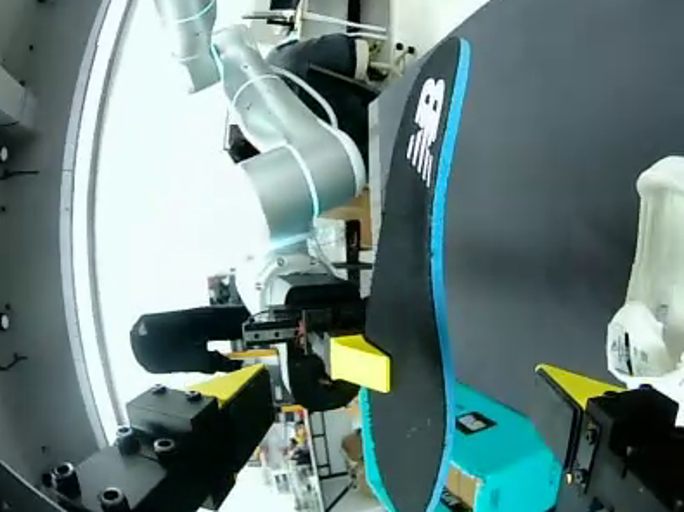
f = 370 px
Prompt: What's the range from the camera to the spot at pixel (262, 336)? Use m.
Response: 0.256

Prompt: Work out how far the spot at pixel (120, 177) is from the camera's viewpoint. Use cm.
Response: 278.2

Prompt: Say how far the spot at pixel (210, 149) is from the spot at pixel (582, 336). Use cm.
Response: 315.9

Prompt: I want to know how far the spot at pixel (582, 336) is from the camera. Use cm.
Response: 36.6

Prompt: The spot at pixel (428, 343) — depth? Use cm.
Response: 14.9

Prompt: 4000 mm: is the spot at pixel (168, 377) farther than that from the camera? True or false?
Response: False.

